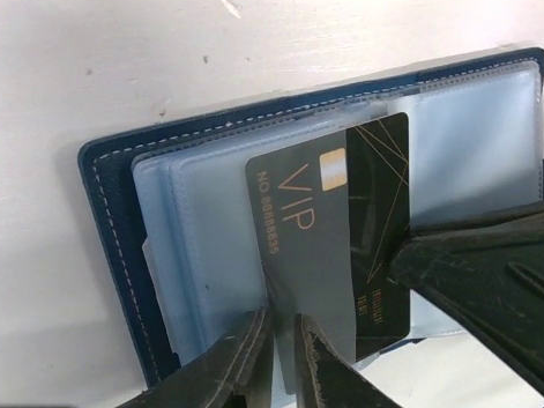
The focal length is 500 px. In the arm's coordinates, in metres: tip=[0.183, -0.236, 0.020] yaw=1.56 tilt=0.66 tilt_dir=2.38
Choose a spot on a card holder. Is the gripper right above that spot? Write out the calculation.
Card holder: pixel (157, 207)
Going straight down, the gripper lands at: (277, 319)
Error right in the image ≈ -0.031 m
Error up in the image ≈ 0.040 m
Image right, in the arm's axes = (cos(yaw), sin(yaw)) = (cos(1.56), sin(1.56)) = (0.011, 1.000)
Image up, in the arm's axes = (-sin(yaw), cos(yaw)) = (-1.000, 0.011)
Move = error right × image right + error up × image up = -0.031 × (0.011, 1.000) + 0.040 × (-1.000, 0.011) = (-0.040, -0.031) m
Target = tip + move = (0.183, -0.236) + (-0.040, -0.031) = (0.143, -0.267) m
Length of the move = √((-0.040)² + (-0.031)²) = 0.051 m
Lined up (within 0.02 m)? 0.051 ≥ 0.02, so no
